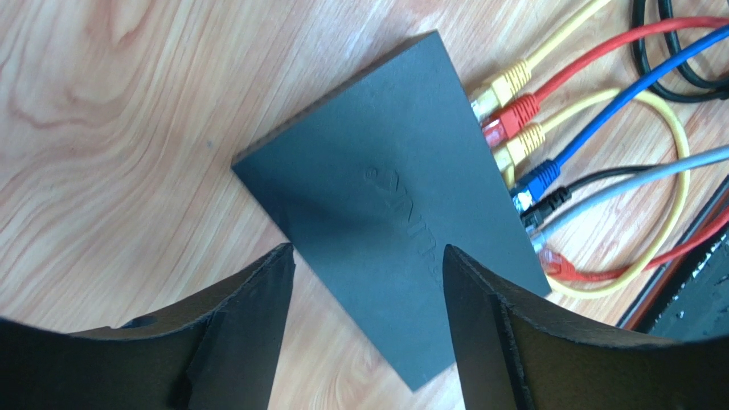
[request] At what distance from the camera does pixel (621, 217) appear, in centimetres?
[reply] ~25.0 cm
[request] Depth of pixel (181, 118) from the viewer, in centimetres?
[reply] ~15.4 cm
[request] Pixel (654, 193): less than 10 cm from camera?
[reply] nope
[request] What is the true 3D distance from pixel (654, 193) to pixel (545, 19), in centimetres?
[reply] ~15.1 cm
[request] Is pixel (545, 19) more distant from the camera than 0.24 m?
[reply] nope
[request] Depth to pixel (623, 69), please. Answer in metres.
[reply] ~0.212 m
